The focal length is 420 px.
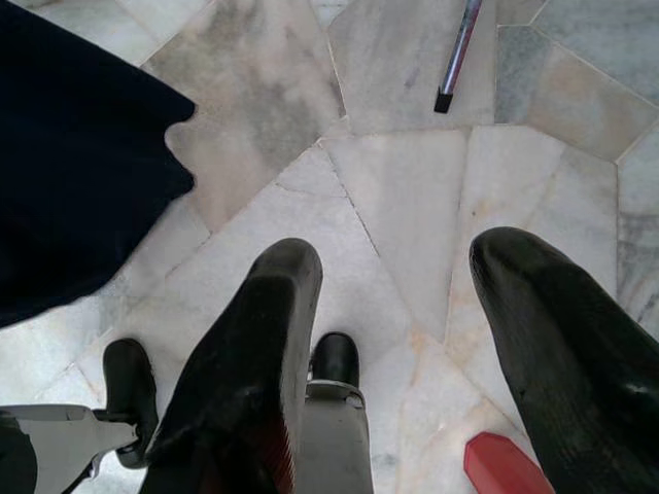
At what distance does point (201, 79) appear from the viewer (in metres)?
0.651

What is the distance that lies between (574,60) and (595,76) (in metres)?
0.042

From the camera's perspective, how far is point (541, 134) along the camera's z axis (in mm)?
635

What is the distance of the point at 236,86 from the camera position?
649mm

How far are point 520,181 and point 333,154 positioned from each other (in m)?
0.291

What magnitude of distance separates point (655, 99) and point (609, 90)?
0.071 meters

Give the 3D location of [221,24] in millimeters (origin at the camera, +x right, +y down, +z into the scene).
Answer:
(-174, -346, 654)

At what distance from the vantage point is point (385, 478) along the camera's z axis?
2.054 ft

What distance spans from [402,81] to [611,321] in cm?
63.6

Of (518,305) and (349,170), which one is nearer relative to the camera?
(518,305)

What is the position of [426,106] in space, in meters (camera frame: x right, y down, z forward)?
(0.148, -0.208, 0.636)

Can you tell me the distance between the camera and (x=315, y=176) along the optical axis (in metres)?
0.640

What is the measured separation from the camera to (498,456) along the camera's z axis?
0.545 metres

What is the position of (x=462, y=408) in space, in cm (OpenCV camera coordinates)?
(20.0, 25.3, 62.3)

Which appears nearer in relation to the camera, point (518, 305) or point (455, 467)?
point (518, 305)

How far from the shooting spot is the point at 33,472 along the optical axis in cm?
35.2

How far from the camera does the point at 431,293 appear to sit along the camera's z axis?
0.628 meters

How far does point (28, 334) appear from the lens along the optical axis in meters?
0.642

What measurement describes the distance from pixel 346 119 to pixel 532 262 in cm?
59.5

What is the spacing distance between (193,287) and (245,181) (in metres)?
0.183

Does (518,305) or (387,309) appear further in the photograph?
(387,309)
